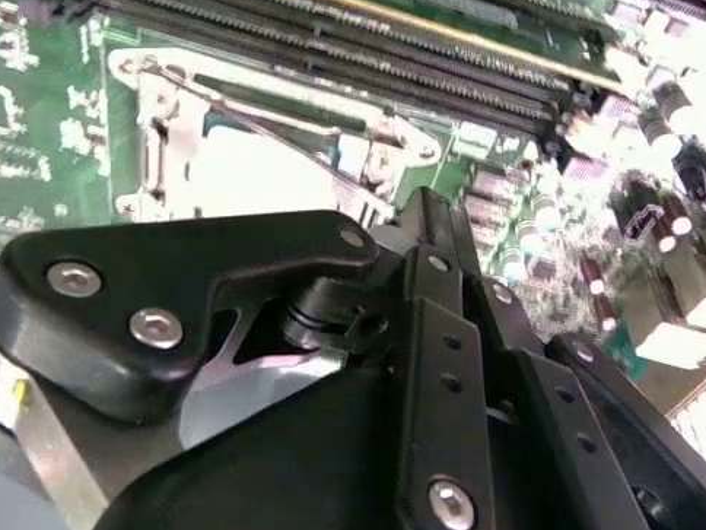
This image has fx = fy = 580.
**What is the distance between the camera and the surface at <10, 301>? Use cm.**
Its depth is about 7.2 cm.

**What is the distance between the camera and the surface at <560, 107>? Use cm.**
Its depth is about 16.1 cm.

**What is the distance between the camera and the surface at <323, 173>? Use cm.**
Its depth is about 18.7 cm.

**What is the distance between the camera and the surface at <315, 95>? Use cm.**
Its depth is about 17.4 cm.

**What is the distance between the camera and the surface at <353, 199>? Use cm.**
Its depth is about 19.4 cm.

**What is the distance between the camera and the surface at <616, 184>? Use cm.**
Its depth is about 18.5 cm.

